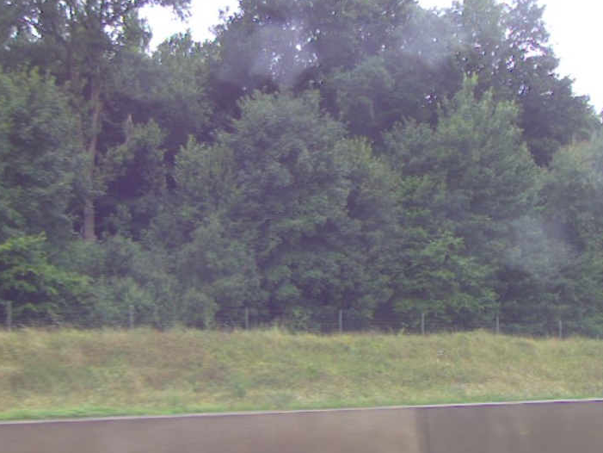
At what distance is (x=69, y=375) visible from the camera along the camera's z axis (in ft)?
86.3

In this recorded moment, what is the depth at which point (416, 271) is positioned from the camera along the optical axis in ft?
169

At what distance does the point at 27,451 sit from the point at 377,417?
2880 millimetres

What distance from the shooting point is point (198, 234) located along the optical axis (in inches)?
1758

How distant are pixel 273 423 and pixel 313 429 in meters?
0.37

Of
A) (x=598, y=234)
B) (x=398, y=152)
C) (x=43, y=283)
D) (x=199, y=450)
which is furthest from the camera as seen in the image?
(x=598, y=234)

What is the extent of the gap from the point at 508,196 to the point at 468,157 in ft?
13.0

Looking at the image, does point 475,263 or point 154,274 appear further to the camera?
point 475,263

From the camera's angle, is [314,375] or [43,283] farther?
[43,283]

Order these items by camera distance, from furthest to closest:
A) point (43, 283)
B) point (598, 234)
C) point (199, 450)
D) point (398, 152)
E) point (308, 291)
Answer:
point (598, 234), point (398, 152), point (308, 291), point (43, 283), point (199, 450)

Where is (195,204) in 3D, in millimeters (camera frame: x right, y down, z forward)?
(-6042, -1189, 48113)

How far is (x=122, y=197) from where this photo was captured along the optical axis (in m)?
60.4

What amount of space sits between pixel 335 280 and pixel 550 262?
54.1 feet

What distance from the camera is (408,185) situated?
55991mm

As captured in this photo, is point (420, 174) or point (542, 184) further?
point (542, 184)

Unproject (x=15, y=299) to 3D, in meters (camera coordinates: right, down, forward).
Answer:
(-12.70, 3.03, 36.39)

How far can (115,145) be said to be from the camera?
57082mm

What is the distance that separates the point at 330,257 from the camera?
1921 inches

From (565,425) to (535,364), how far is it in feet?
110

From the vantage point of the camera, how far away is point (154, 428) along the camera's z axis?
5512mm

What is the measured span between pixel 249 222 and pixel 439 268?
1179 cm

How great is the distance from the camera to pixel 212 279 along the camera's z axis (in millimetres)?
43430

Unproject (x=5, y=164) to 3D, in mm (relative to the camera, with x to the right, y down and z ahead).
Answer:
(-14027, -2920, 39357)
